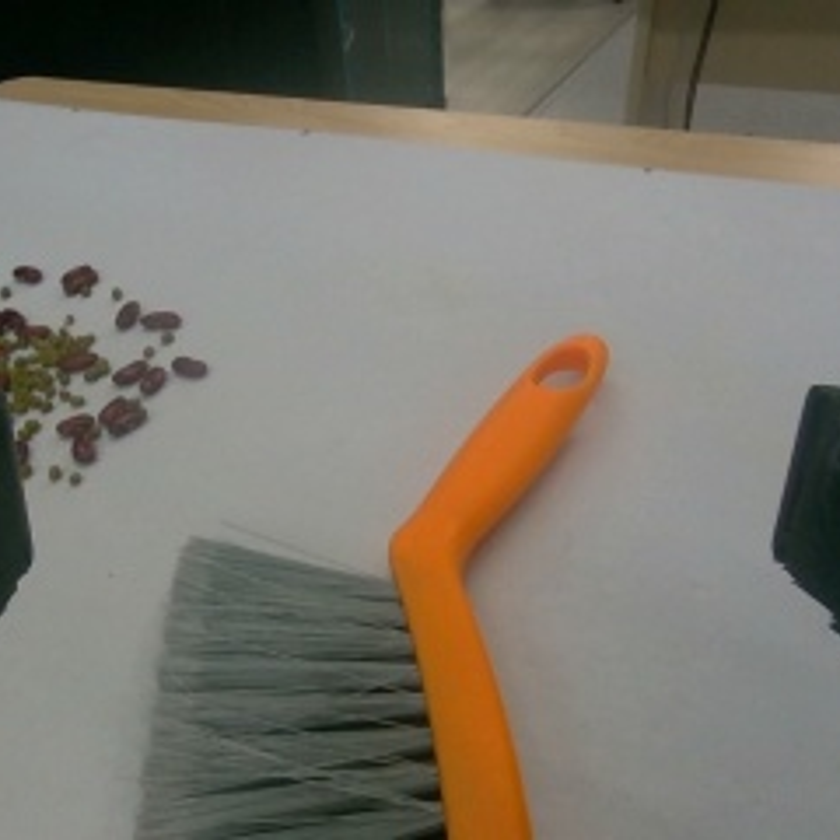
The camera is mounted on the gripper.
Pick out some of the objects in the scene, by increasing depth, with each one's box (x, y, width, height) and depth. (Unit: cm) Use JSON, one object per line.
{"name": "orange brush", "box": [136, 336, 473, 504], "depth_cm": 18.4}
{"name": "red bean", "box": [60, 266, 42, 32], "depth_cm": 34.9}

